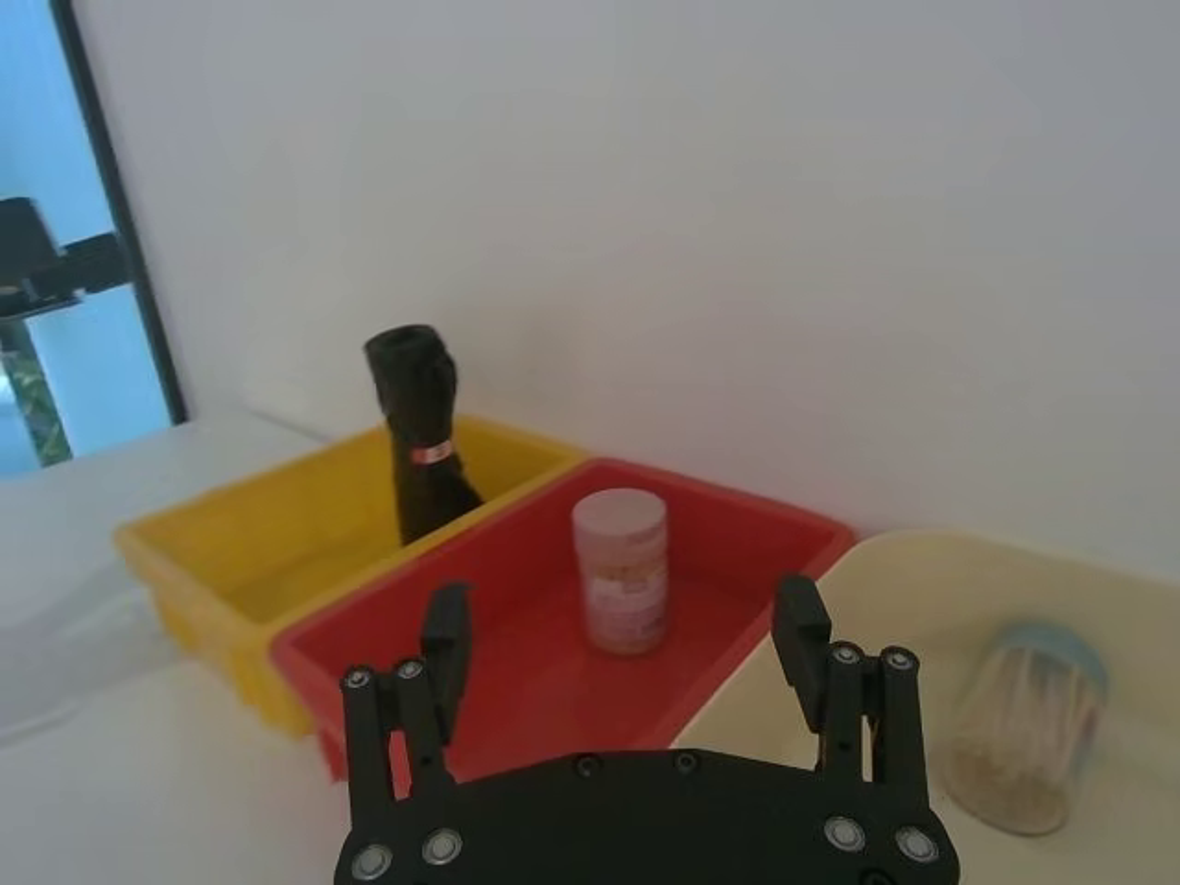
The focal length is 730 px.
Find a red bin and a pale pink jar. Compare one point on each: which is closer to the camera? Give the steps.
Red bin: at (738, 535), depth ~ 41.5 cm
Pale pink jar: at (622, 574), depth ~ 37.0 cm
Compare the depths: 37.0 < 41.5
Answer: pale pink jar
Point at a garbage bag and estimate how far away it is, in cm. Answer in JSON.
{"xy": [419, 430], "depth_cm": 43.7}
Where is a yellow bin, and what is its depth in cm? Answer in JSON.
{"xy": [242, 535], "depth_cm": 47.7}
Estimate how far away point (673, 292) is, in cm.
41.4
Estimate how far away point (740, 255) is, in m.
0.382
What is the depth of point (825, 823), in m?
0.108
